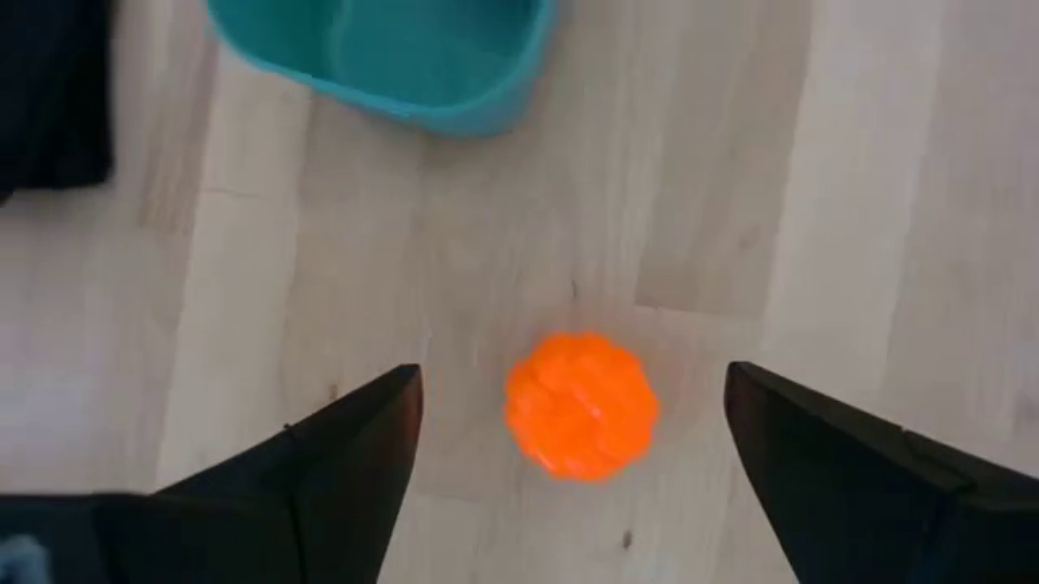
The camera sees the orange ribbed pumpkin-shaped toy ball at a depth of 18.9 centimeters.
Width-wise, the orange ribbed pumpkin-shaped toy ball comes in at 5.3 centimeters.
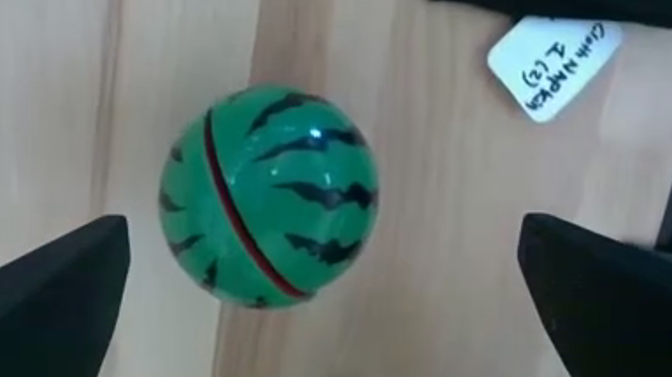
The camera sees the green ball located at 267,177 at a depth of 13.6 centimeters.
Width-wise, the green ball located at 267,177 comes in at 5.8 centimeters.
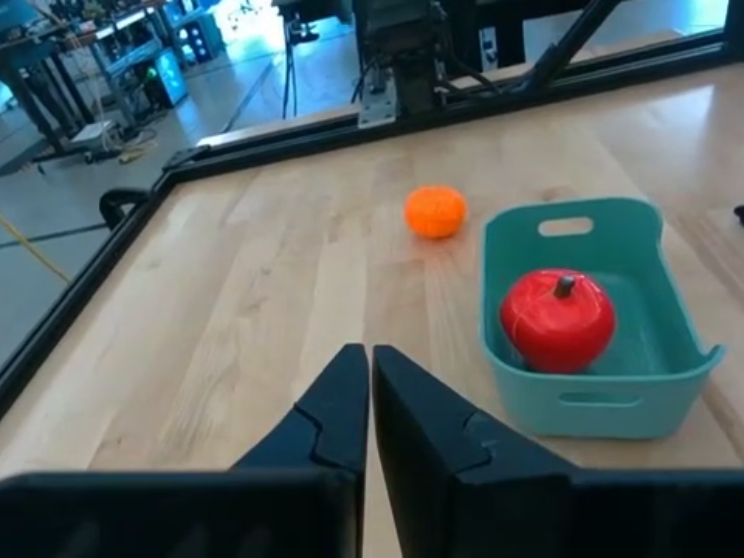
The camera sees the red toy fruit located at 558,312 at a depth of 25.9 centimeters.
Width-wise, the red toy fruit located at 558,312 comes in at 5.4 centimeters.
